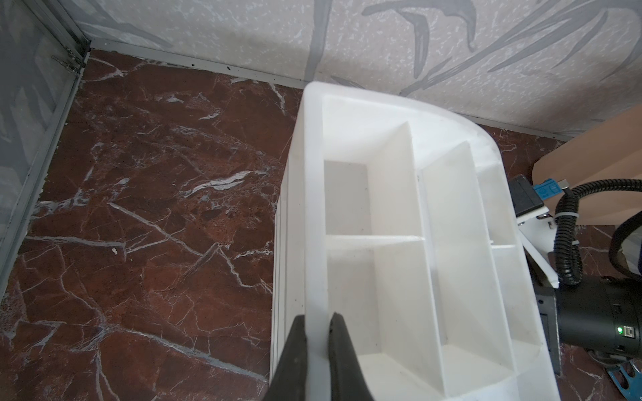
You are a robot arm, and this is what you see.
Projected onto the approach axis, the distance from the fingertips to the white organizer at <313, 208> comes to 15 mm.
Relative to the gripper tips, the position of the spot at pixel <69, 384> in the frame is lower.
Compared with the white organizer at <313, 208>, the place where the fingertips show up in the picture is lower.
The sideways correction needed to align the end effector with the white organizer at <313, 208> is 3 mm to the left.
